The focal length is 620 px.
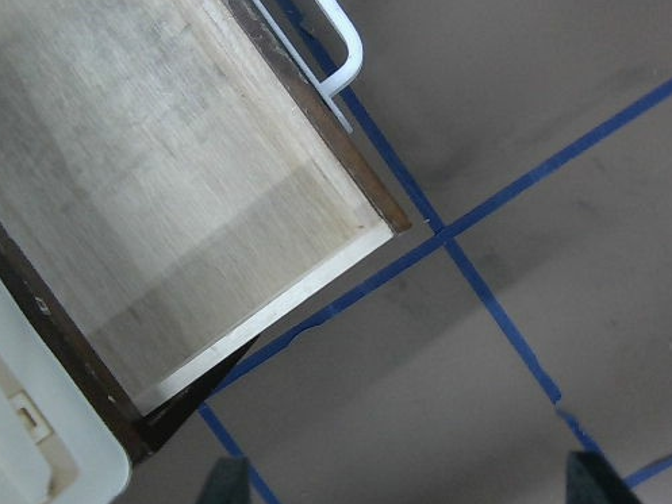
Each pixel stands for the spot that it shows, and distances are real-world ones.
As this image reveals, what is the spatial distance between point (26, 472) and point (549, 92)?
15.14 inches

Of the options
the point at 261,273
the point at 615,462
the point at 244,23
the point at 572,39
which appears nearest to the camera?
the point at 244,23

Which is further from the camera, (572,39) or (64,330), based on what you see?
(572,39)

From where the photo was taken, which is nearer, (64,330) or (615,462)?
(64,330)

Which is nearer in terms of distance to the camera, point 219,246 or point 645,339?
point 219,246

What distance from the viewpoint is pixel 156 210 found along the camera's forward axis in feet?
1.115

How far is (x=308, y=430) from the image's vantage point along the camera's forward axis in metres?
0.499

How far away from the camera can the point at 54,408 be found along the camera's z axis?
0.909 feet

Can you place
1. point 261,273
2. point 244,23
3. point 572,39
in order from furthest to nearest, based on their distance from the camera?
point 572,39 > point 261,273 > point 244,23

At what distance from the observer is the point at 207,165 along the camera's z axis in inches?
13.10

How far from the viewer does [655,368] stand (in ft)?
1.485

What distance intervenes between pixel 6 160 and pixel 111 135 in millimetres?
63

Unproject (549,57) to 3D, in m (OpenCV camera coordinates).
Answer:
(0.150, -0.137, 0.432)

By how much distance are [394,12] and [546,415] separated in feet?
1.048

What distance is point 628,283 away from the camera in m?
0.447

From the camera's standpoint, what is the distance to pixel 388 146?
45.7 cm

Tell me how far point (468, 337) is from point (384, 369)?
69 millimetres

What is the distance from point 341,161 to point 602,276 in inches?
10.15

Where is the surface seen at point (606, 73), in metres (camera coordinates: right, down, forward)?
(0.189, -0.125, 0.428)

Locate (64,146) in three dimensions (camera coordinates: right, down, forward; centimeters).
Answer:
(-14.8, -5.7, 34.6)

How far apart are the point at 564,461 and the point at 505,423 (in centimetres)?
5.4

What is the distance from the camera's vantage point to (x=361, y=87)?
0.454 metres

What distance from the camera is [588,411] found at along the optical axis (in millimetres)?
465
